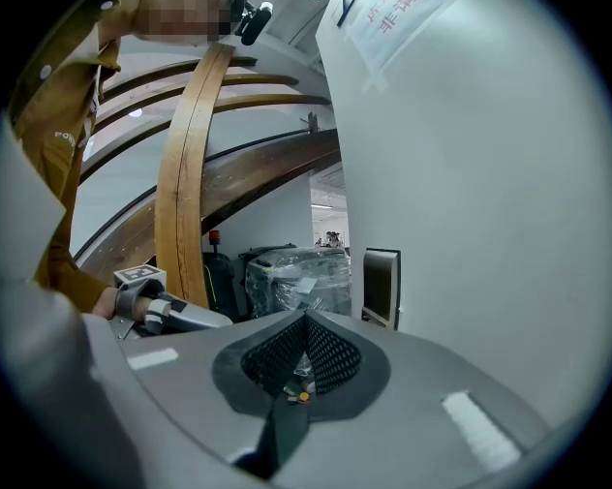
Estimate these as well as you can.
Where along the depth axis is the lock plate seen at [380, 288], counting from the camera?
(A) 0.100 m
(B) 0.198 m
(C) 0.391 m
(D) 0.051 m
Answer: (B) 0.198 m
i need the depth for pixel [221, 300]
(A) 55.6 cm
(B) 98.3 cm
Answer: (B) 98.3 cm
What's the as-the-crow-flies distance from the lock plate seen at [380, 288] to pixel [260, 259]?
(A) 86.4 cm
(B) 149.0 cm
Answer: (A) 86.4 cm
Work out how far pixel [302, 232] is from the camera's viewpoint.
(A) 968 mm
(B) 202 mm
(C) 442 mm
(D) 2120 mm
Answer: (D) 2120 mm
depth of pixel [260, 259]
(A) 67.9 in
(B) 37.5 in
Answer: (B) 37.5 in
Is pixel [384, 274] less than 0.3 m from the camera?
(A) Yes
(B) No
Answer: (A) Yes
